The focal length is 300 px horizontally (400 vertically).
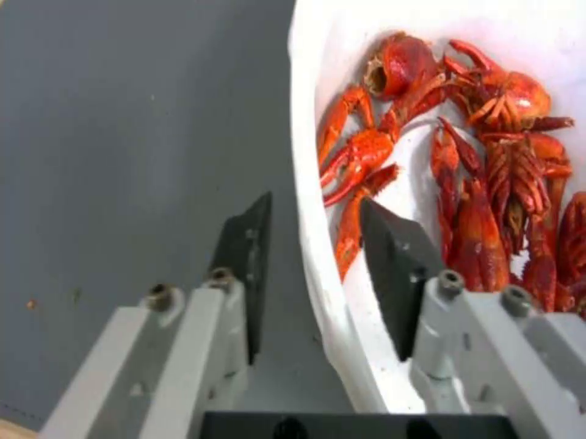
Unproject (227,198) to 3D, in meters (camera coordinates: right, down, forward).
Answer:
(-0.037, -0.009, 0.166)

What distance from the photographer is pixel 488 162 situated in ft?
0.549

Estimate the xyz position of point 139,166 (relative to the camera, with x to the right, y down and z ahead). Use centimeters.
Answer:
(-8.4, -2.2, 16.0)

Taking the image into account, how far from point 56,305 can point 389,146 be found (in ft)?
0.602

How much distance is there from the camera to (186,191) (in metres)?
0.162

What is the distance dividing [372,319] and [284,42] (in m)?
0.141

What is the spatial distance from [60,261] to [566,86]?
28.5cm

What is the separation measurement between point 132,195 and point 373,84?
0.143 meters

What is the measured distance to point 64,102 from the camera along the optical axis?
159 mm

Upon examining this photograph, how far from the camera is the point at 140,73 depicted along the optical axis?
0.558ft

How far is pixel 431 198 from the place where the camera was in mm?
174

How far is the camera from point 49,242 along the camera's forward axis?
0.476 ft

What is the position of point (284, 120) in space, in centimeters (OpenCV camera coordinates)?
(-0.5, -4.6, 18.2)

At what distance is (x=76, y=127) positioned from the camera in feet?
0.518

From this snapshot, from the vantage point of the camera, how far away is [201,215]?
0.161 m

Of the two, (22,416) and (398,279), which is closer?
(398,279)

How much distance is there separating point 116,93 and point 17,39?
0.056m

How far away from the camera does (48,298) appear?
140 millimetres

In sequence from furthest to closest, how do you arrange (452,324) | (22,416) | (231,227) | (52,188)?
(52,188)
(22,416)
(231,227)
(452,324)

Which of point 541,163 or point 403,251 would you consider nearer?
point 403,251

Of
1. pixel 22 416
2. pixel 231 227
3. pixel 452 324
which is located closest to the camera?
pixel 452 324

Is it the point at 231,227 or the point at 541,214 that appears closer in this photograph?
the point at 231,227

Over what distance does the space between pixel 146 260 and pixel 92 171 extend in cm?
4.7
